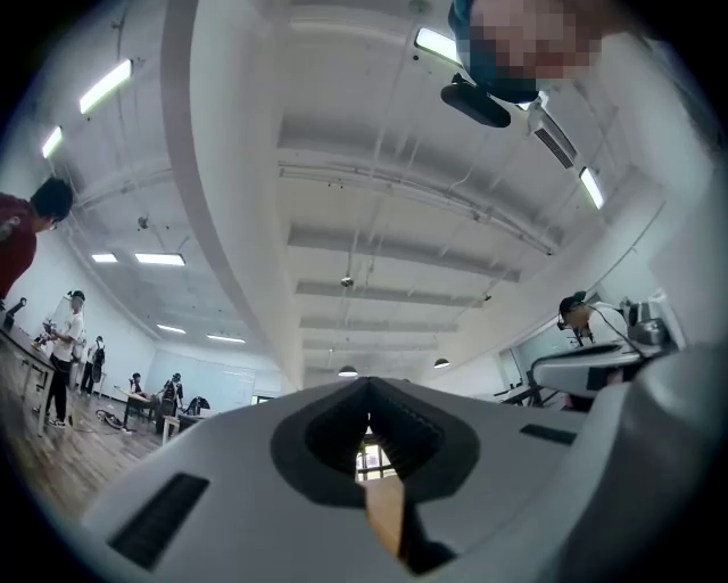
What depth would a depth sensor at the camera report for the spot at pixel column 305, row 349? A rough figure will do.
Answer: 6.0 metres
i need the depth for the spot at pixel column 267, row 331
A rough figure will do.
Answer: 2.3 metres
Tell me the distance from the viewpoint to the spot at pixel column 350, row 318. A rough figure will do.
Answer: 5.1 metres
